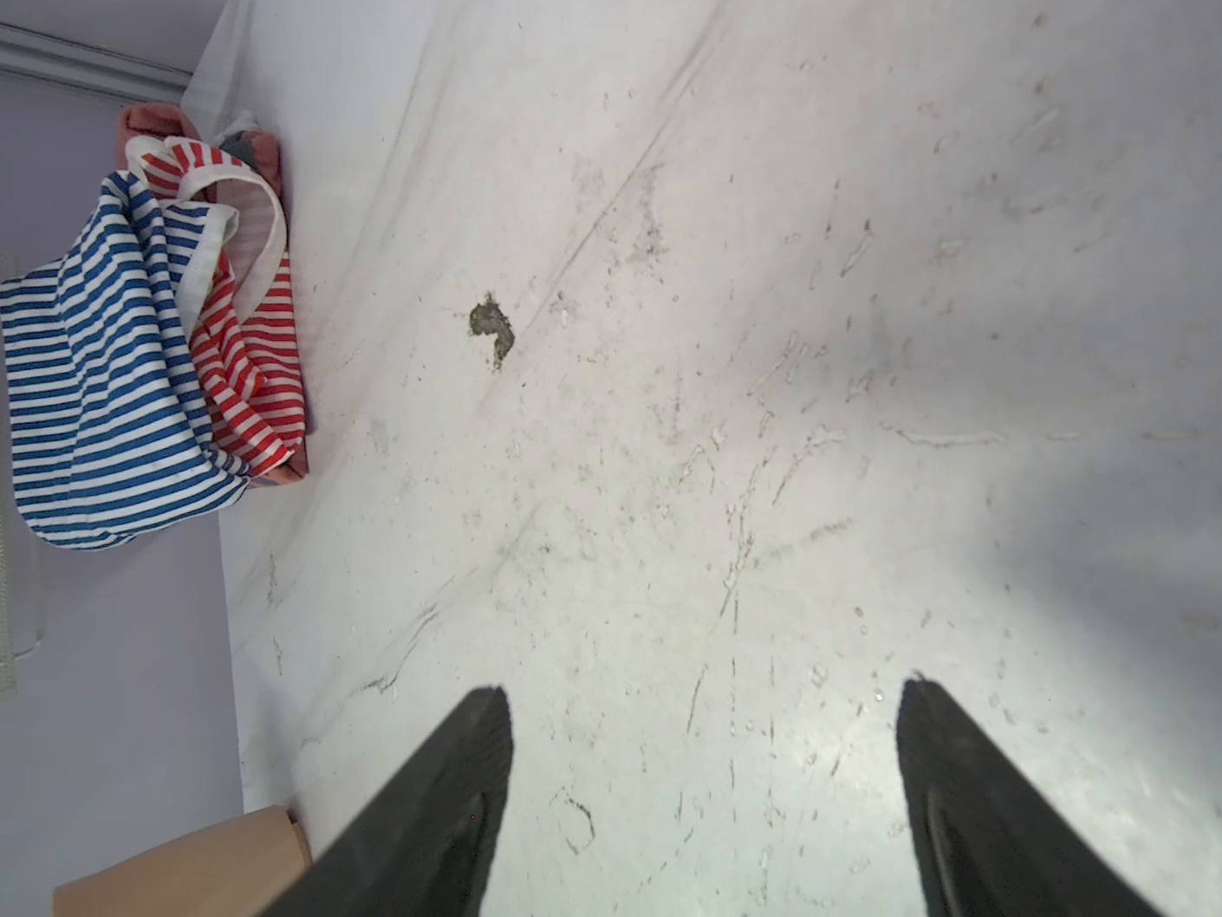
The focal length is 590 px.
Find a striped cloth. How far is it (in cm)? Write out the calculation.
Pixel: (120, 464)
Edges: (103, 184), (136, 535)
Size in pixels = sqrt((136 - 103)^2 + (535 - 184)^2) = 353 px
Real size: about 18.7 cm
Depth = focal length * real size / size in pixels = 590 * 18.7 / 353 = 31.3 cm
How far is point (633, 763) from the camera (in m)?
0.184
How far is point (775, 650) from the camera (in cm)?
14.7
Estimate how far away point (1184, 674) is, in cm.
9.5
